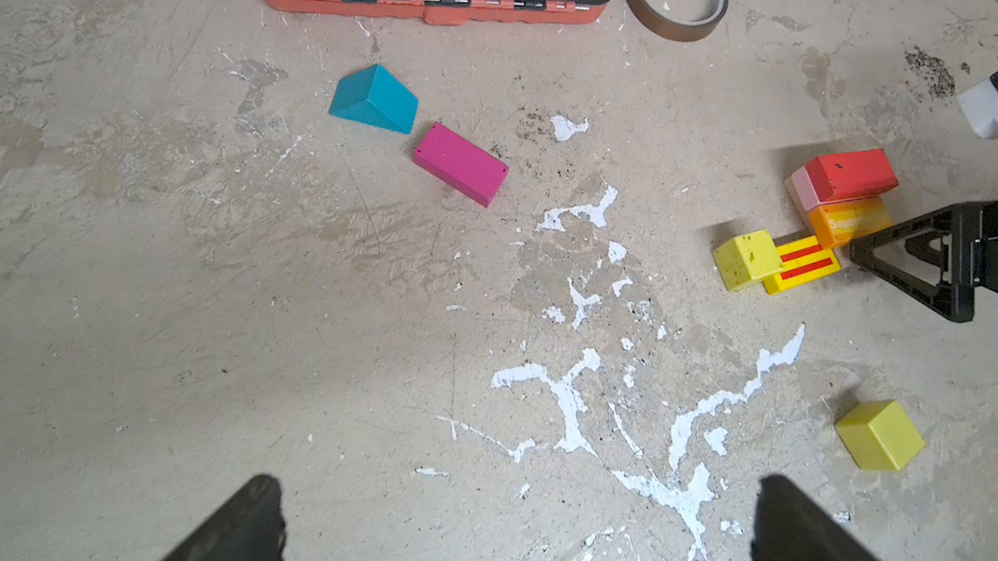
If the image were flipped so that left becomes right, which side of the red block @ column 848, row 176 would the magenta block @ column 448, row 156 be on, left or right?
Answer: Right
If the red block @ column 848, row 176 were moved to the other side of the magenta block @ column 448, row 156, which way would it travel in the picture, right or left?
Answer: Left
